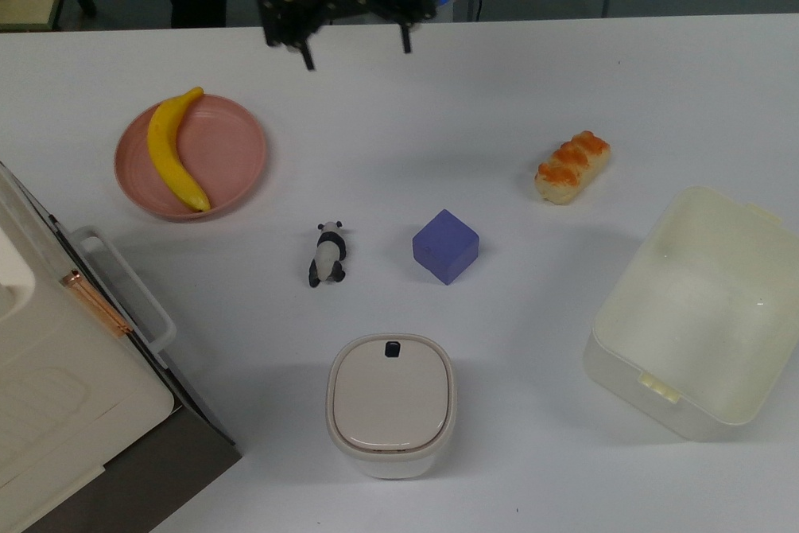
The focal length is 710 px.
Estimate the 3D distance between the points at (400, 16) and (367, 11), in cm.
3.3
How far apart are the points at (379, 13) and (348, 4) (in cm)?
2.7
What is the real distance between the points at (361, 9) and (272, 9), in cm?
7.3
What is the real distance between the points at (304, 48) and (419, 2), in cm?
11.5
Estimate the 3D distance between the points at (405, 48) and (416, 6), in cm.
4.8
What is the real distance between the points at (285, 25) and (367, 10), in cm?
7.9
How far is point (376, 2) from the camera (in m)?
0.60
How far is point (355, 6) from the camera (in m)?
0.59
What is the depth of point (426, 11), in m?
0.63
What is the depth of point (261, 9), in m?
0.59
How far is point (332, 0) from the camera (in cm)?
58.8
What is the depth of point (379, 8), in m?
0.61
